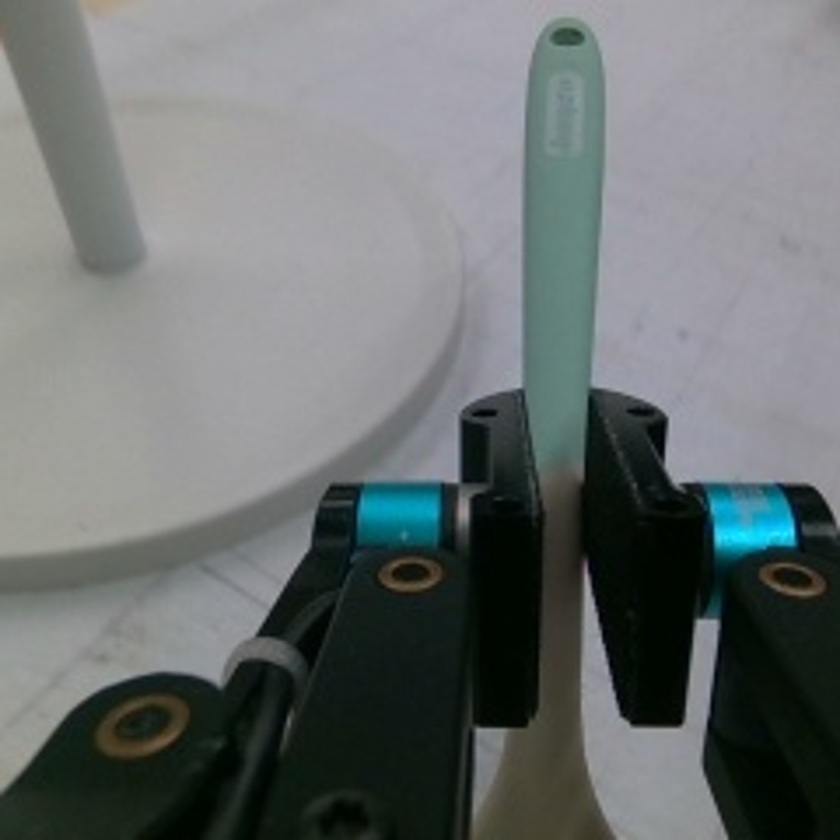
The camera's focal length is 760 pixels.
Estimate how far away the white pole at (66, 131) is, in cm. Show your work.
Physical size: about 1.8 cm
Endpoints: (39, 141), (105, 119)
Size in the image = sqrt((105 - 39)^2 + (141 - 119)^2) = 70 px
Depth = focal length * physical size / size in the image = 760 * 1.8 / 70 = 19.5 cm
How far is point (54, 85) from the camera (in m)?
0.18
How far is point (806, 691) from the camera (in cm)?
5.7
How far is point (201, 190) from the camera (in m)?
0.25
